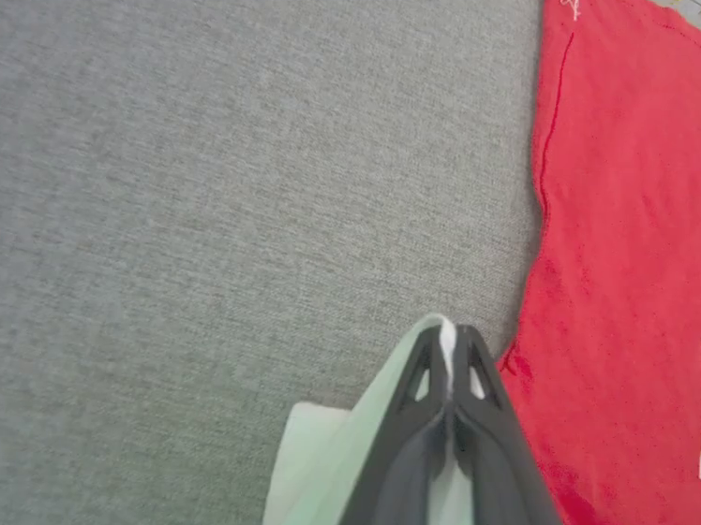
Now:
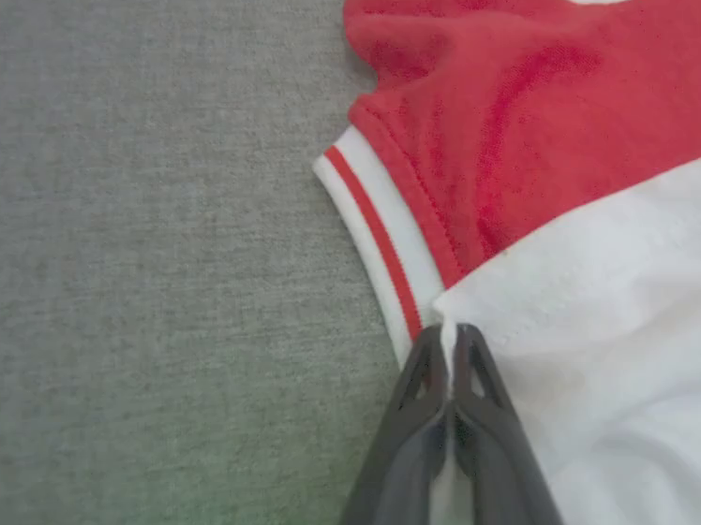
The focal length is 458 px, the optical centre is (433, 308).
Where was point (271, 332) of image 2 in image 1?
[446, 113]
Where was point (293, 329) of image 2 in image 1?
[456, 118]
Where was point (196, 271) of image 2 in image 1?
[418, 70]
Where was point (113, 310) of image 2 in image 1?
[375, 66]
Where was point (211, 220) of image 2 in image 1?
[430, 52]
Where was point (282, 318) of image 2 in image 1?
[453, 111]
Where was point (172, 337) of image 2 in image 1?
[400, 91]
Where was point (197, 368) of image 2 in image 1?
[408, 110]
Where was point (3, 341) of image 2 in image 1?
[318, 51]
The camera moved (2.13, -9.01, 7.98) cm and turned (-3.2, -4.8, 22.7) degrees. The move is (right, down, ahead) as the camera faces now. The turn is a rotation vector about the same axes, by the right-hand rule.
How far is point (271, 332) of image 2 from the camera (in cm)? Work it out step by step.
In image 1: (446, 113)
Lens distortion: small
Corrected for the turn = (446, 113) rotated by (3.2, 4.8, -22.7) degrees = (401, 86)
Disparity in y = 86 - 332 = -246 px
Pixels from centre = 86 - 308 = -222 px
Depth = (focal length · move down - pixels from centre · move ahead) / disparity = (458 · (-9.01) - (-222) · 7.98) / (-246) = (-4126.58 - (-1771.56)) / (-246) = -2355.02 / (-246) = 9.6 cm
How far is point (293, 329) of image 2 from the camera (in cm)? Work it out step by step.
In image 1: (456, 118)
Lens distortion: small
Corrected for the turn = (456, 118) rotated by (3.2, 4.8, -22.7) degrees = (412, 86)
Disparity in y = 86 - 329 = -243 px
Pixels from centre = 86 - 308 = -222 px
Depth = (focal length · move down - pixels from centre · move ahead) / disparity = (458 · (-9.01) - (-222) · 7.98) / (-243) = (-4126.58 - (-1771.56)) / (-243) = -2355.02 / (-243) = 9.7 cm
